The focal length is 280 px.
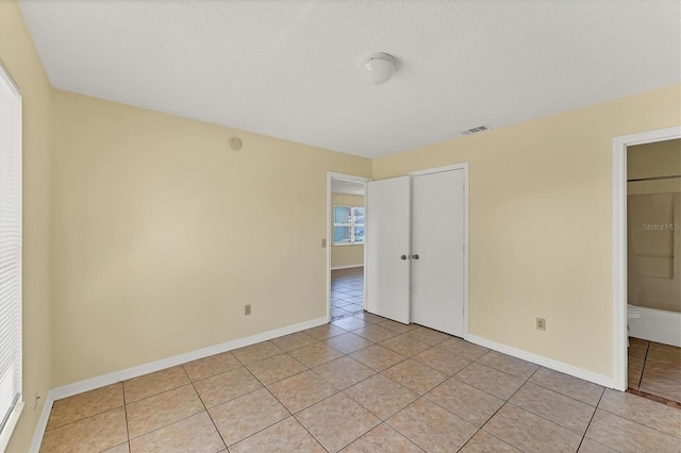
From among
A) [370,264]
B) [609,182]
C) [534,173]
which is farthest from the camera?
[370,264]

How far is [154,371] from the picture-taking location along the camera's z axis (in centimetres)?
265

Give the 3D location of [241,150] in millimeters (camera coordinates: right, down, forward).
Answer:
(-1123, -859, 3213)

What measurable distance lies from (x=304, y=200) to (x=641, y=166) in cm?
428

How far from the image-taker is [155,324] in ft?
8.80

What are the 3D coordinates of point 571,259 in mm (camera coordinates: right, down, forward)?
(2128, 308, 2617)

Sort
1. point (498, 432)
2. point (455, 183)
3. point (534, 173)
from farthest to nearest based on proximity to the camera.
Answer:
1. point (455, 183)
2. point (534, 173)
3. point (498, 432)

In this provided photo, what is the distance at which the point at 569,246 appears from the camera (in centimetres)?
262

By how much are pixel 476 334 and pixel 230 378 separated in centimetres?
265

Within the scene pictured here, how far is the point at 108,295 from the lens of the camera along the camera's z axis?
8.00 ft

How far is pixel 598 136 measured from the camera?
2.47m

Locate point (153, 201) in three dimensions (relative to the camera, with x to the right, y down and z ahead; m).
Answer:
(-1.74, -0.23, 2.66)

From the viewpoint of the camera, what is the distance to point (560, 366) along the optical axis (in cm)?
266

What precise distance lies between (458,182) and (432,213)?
1.65ft

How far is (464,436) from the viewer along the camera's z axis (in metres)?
1.87

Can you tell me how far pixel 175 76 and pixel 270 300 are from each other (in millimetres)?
2458

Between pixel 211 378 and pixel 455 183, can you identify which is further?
pixel 455 183

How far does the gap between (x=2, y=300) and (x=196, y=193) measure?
176 cm

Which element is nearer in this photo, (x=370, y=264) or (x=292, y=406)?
(x=292, y=406)

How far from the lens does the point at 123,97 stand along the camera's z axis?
93.4 inches

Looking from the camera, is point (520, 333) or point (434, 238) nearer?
point (520, 333)

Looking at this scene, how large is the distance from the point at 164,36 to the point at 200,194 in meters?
1.56

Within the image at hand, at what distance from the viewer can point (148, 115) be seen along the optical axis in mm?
2633
